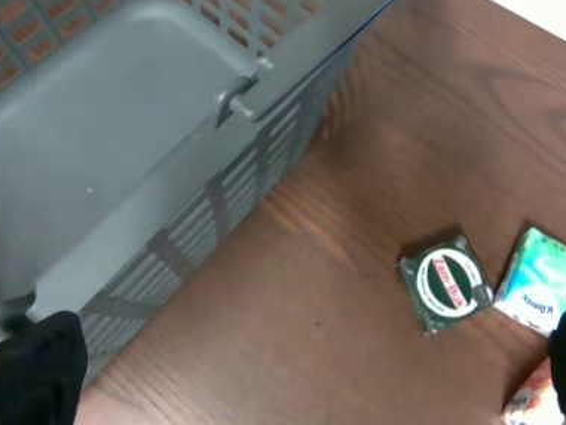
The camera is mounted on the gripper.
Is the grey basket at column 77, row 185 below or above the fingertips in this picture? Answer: Above.
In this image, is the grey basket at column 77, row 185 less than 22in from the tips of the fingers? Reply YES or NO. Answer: YES.
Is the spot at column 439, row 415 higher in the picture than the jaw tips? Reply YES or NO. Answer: NO.
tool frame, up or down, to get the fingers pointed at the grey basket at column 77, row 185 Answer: Down.
